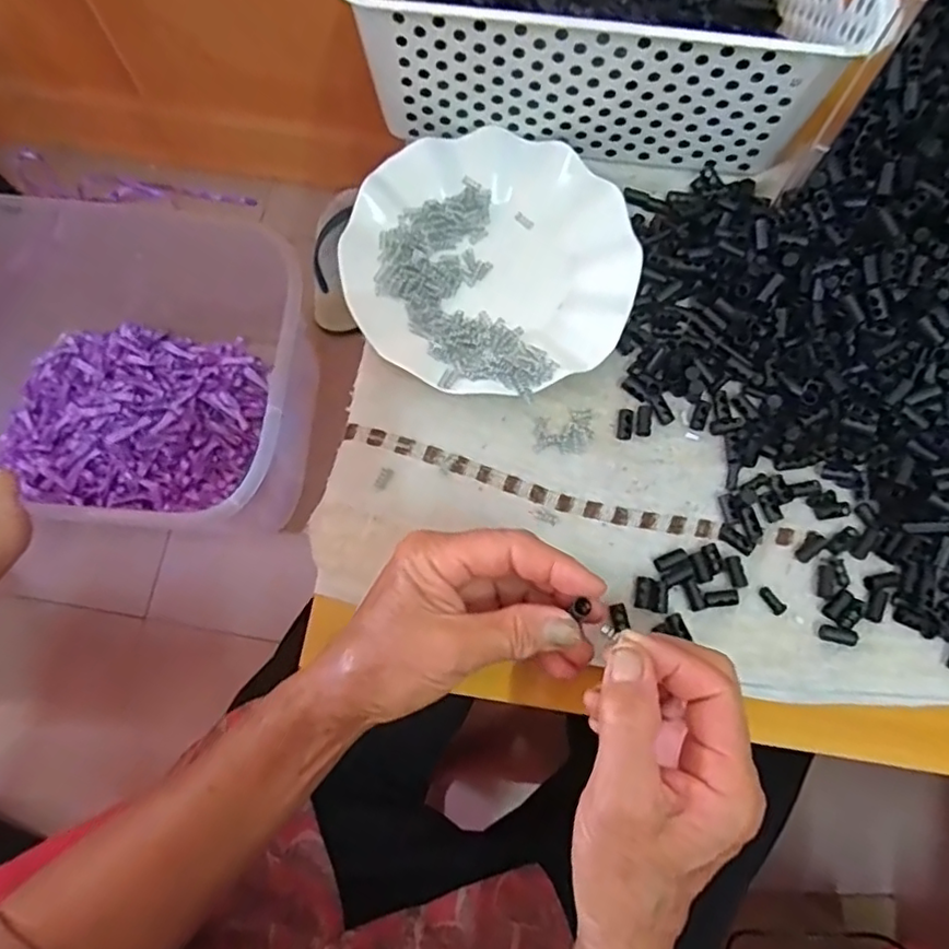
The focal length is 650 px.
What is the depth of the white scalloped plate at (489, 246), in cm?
41.9
